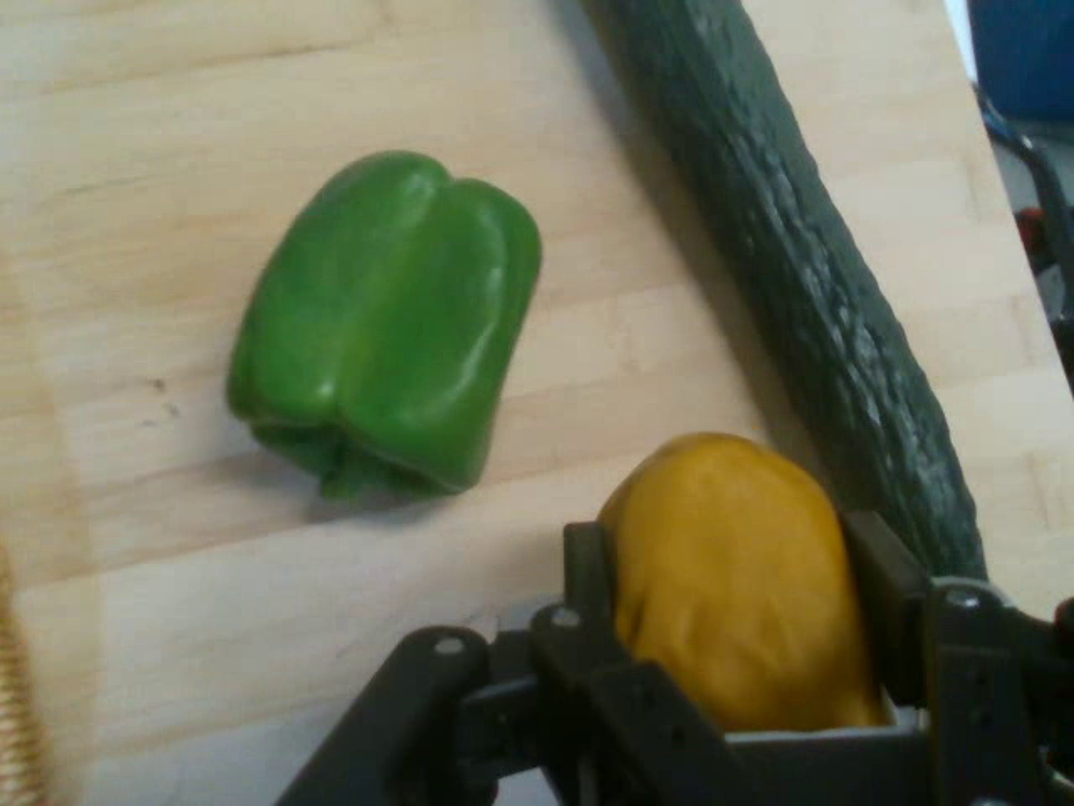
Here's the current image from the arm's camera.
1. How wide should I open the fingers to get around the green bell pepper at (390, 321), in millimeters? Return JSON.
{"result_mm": 62}
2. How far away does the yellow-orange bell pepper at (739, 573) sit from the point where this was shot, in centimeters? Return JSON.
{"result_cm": 16.6}
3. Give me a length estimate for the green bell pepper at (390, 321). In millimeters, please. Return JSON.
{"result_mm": 89}
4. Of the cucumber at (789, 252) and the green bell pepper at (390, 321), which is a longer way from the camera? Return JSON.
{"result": "cucumber"}
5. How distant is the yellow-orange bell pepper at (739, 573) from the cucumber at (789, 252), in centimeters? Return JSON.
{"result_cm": 13.6}
